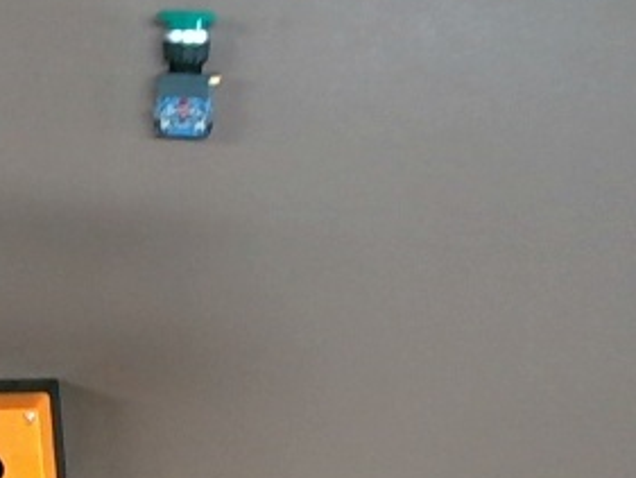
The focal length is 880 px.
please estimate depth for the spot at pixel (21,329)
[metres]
0.586 metres
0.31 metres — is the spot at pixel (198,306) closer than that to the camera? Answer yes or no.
no
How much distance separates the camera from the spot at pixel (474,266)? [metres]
0.600 metres
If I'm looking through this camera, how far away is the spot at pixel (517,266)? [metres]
0.602 metres
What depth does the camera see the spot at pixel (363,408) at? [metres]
0.611 metres
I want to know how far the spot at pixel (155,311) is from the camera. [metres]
0.590 metres
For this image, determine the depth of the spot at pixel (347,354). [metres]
0.604 metres
